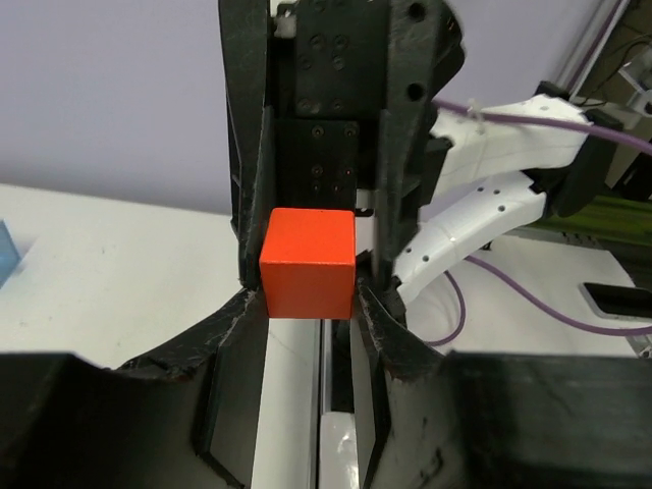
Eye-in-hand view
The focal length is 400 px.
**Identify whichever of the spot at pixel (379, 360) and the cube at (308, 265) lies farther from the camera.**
cube at (308, 265)

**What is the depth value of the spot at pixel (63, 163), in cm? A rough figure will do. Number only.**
70

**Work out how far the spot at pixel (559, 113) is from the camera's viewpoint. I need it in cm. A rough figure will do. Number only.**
38

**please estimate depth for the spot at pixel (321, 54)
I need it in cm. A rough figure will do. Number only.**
17

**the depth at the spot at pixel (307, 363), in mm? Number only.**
524

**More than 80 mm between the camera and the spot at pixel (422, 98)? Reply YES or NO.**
YES

